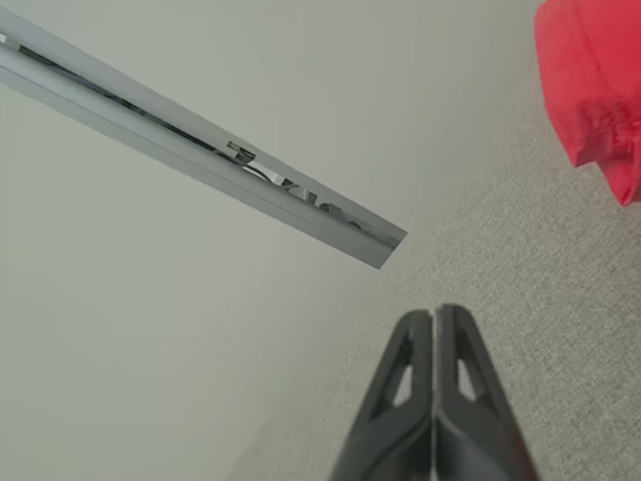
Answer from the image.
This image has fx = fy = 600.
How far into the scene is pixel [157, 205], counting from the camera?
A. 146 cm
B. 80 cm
B.
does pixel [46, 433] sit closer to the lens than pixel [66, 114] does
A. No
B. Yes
A.
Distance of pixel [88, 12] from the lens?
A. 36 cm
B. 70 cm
B.
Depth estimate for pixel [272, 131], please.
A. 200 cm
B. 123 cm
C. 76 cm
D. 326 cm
C.
